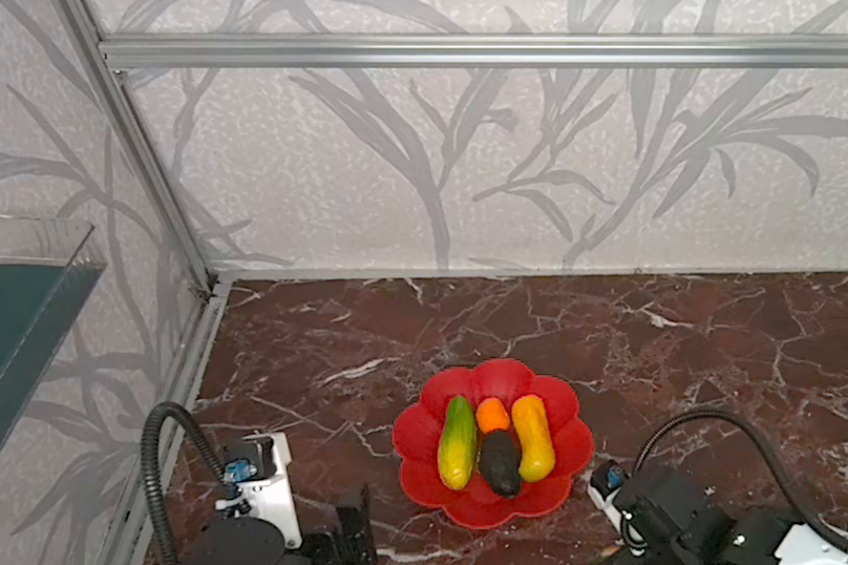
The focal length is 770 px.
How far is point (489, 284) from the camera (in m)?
1.232
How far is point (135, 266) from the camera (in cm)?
109.6
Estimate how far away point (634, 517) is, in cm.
68.5
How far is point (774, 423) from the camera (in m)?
1.068
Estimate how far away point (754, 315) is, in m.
1.193
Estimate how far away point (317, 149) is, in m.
1.096
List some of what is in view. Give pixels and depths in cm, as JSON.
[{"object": "dark fake avocado", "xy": [501, 455], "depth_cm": 97.8}, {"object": "yellow orange fake squash", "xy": [538, 459], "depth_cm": 98.0}, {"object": "green yellow fake mango", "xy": [457, 437], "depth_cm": 100.5}, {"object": "red flower-shaped fruit bowl", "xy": [416, 437], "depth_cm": 101.4}]
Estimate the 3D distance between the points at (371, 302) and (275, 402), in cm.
22.1
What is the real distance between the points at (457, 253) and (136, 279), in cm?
46.9
